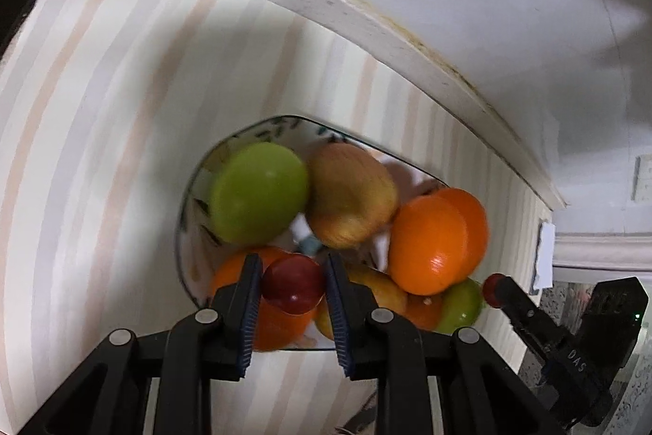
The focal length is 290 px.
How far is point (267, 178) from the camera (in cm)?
15.1
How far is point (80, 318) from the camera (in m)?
0.15
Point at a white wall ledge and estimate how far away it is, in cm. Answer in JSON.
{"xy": [336, 3], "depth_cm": 20.6}
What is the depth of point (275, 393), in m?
0.20
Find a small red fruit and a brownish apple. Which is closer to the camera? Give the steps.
Small red fruit: pixel (293, 285), depth ≈ 11.1 cm
Brownish apple: pixel (350, 196), depth ≈ 16.8 cm
Compare the depths: 11.1 < 16.8
Closer to the camera: small red fruit
